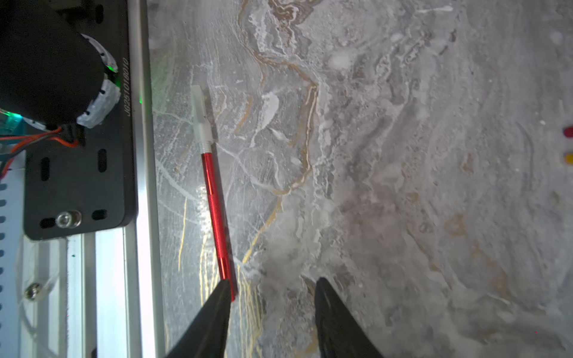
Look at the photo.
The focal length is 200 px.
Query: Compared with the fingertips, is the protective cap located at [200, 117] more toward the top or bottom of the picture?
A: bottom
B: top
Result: B
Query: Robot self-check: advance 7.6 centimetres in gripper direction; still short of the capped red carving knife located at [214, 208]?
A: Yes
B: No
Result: B
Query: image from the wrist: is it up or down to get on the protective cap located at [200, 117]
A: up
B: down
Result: A
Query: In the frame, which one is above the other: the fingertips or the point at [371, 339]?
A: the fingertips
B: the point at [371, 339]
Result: A
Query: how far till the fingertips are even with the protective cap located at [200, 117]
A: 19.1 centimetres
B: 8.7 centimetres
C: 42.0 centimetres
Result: B
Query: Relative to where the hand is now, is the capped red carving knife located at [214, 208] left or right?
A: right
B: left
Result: B
